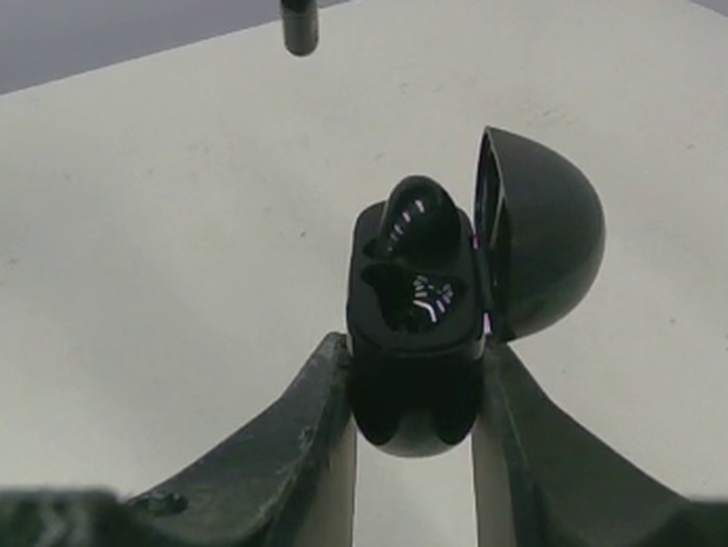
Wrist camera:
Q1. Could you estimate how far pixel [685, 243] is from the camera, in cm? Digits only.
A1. 43.8

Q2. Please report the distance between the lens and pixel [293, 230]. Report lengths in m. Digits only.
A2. 0.474

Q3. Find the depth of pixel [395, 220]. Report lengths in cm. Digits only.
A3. 12.9

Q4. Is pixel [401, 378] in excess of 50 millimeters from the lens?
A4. Yes

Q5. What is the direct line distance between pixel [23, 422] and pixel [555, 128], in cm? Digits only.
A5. 36.4

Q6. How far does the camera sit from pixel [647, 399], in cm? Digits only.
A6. 35.8

